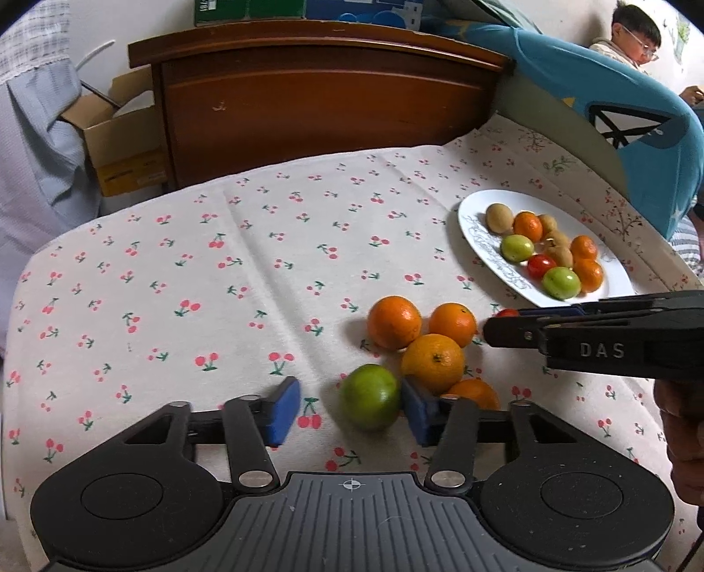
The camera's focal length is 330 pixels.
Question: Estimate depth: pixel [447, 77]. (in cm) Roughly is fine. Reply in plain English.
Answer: The scene depth at pixel [447, 77] is 35 centimetres.

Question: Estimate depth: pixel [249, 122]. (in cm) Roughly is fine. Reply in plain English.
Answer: The scene depth at pixel [249, 122] is 32 centimetres.

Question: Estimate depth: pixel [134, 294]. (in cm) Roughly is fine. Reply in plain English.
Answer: The scene depth at pixel [134, 294] is 20 centimetres.

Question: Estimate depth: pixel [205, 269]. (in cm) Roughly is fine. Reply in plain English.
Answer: The scene depth at pixel [205, 269] is 22 centimetres.

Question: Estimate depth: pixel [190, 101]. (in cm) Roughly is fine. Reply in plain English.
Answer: The scene depth at pixel [190, 101] is 27 centimetres.

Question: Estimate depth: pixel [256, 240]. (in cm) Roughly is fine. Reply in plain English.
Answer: The scene depth at pixel [256, 240] is 24 centimetres.

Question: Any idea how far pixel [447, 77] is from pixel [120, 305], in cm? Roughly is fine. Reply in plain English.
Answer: Pixel [447, 77] and pixel [120, 305] sit about 45 centimetres from each other.

